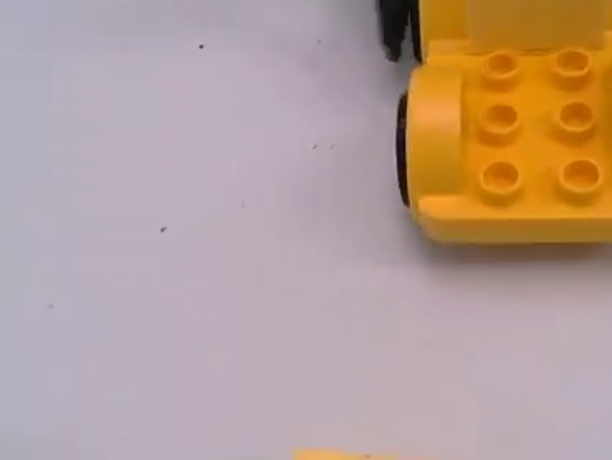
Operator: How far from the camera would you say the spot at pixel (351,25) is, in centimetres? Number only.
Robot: 21.0
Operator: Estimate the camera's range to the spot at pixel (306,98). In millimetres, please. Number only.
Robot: 197
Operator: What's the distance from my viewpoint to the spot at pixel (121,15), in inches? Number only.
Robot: 9.6
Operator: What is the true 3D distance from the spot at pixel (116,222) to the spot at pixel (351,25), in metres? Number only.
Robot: 0.094
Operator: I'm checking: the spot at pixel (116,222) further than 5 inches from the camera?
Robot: Yes.
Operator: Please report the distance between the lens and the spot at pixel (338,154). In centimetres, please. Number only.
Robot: 18.2
